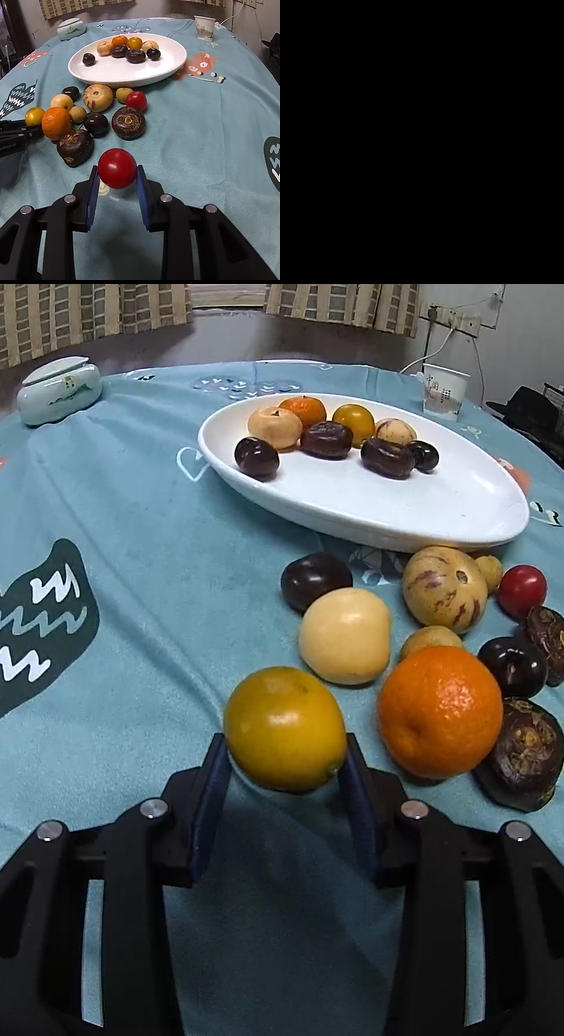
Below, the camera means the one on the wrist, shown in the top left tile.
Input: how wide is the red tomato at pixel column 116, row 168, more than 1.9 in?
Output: no
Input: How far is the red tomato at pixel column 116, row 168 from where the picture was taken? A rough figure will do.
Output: It's 4 in away.
